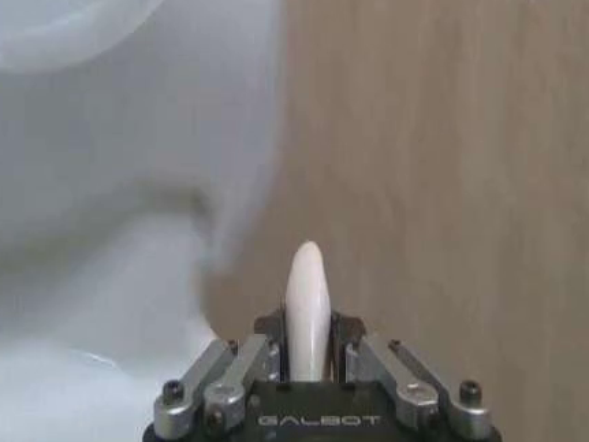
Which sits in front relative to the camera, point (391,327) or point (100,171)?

point (100,171)

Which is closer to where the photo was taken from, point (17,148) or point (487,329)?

point (17,148)

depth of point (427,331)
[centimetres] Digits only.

48.2

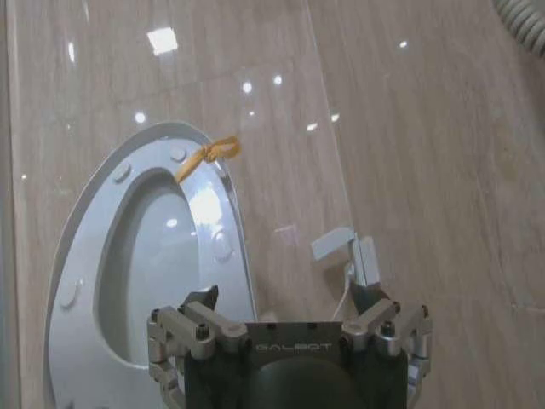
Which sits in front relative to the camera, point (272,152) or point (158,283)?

point (158,283)

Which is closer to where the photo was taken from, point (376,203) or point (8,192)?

point (376,203)

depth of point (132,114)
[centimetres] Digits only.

94.4

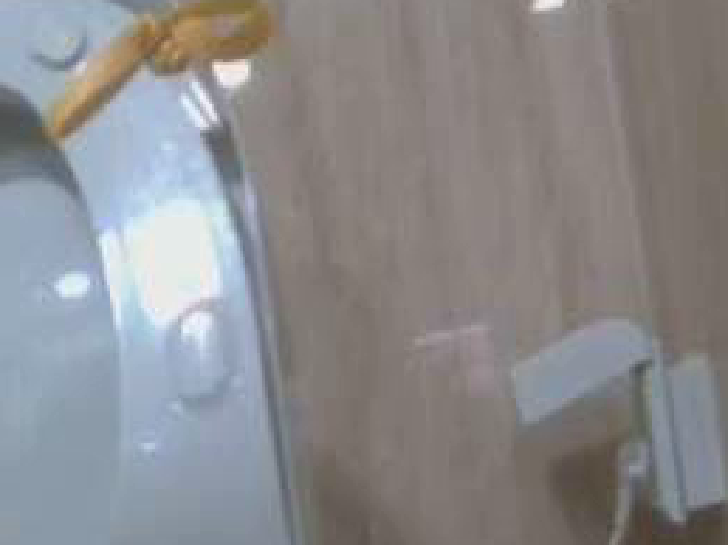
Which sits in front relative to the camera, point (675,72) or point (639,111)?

point (675,72)

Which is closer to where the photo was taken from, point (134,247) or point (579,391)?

point (134,247)

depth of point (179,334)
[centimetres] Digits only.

52.6

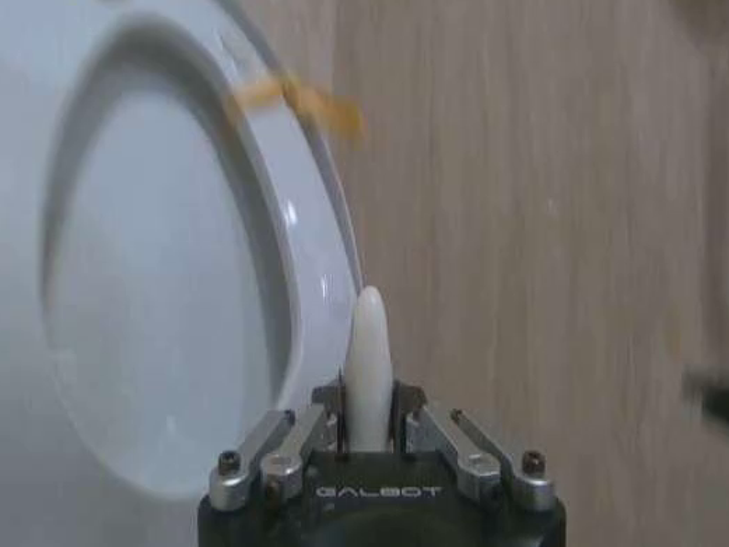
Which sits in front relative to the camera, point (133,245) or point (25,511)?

point (25,511)

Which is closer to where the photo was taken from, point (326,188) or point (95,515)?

point (95,515)

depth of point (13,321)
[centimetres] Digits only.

26.9

